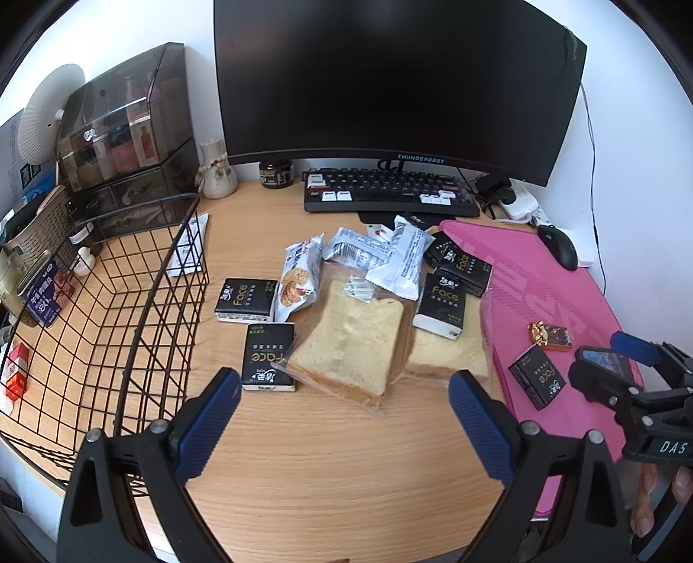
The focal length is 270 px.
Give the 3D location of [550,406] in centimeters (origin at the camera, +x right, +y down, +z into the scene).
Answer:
(22.9, 12.4, 20.7)

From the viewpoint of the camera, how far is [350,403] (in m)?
0.222

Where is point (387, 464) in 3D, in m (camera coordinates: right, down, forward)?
(0.037, 0.141, 0.186)

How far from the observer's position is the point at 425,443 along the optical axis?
19.8cm

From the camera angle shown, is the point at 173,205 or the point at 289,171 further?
the point at 289,171

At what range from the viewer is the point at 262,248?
350 millimetres

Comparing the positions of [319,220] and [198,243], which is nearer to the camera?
[198,243]

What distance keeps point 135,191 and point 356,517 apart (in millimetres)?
524

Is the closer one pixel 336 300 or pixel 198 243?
pixel 336 300

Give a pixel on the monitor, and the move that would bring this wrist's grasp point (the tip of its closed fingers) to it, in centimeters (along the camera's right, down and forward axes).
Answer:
(390, 82), offset (5.9, -30.0, 12.1)

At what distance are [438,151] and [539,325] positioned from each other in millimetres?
277

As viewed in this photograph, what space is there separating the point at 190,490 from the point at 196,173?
0.527m

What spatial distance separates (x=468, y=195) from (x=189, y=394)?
528 mm

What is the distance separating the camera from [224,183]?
42.5 centimetres

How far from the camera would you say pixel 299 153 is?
323 millimetres

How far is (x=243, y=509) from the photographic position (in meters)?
0.151

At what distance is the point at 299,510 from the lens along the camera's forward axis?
15.7 cm

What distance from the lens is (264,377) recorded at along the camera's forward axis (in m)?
0.213
